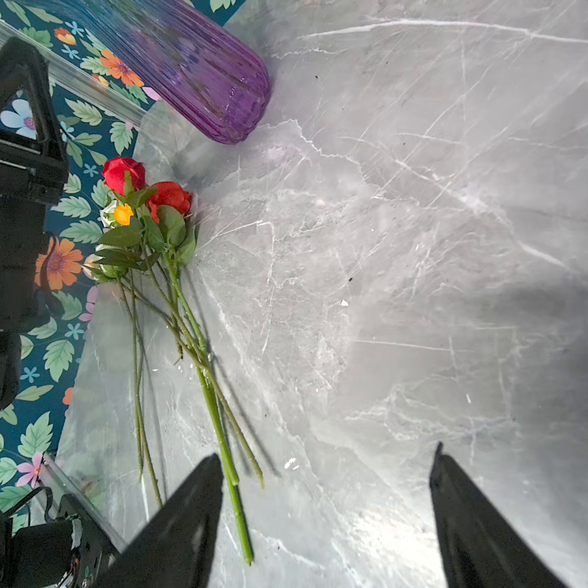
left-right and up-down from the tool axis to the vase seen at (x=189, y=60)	left 0.133 metres; up 0.129 metres
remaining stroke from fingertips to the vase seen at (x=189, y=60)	0.342 metres
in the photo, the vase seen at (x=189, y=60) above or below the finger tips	above
